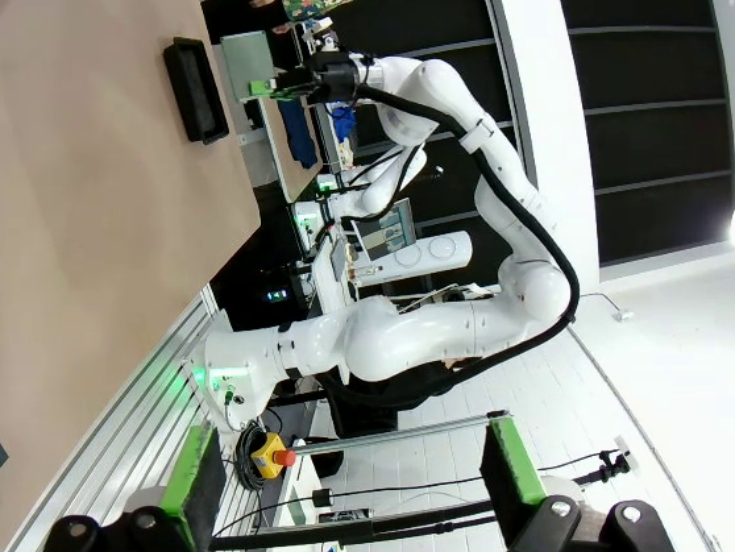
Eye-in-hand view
Prompt: So how far is the spot at pixel [632, 420] from the spot at pixel [441, 57]? Use m. Digits only.
Response: 3.67

Prompt: is the camera less than 1 m away from the spot at pixel [632, 420]
Answer yes or no.
Response: no

Prompt: Tell me: the spot at pixel [684, 231] or the spot at pixel [601, 411], which is nearer the camera?
Response: spot at pixel [601, 411]

Prompt: Which one is closer up, the spot at pixel [52, 128] or the spot at pixel [441, 57]?
Response: spot at pixel [52, 128]

Prompt: Give me the range from the camera to the spot at pixel [729, 468]. Use m. Digits only.
Response: 2.24

Prompt: From the camera, how far is the spot at pixel [486, 390]? Use m. Digits only.
Response: 3.81

